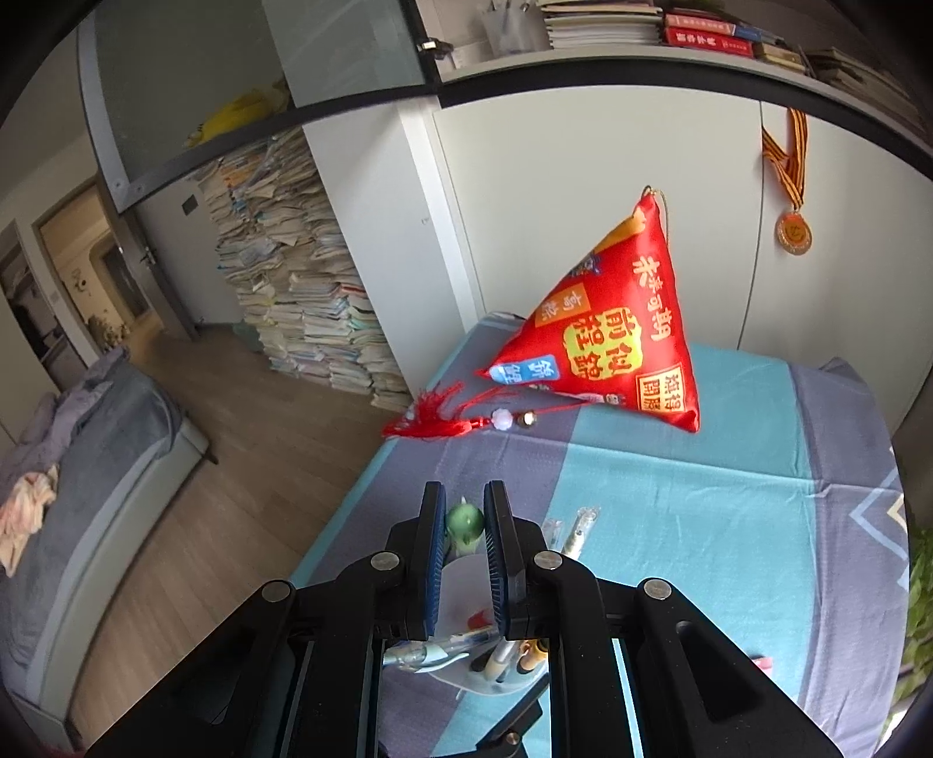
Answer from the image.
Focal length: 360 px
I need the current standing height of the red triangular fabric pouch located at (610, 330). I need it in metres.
0.165
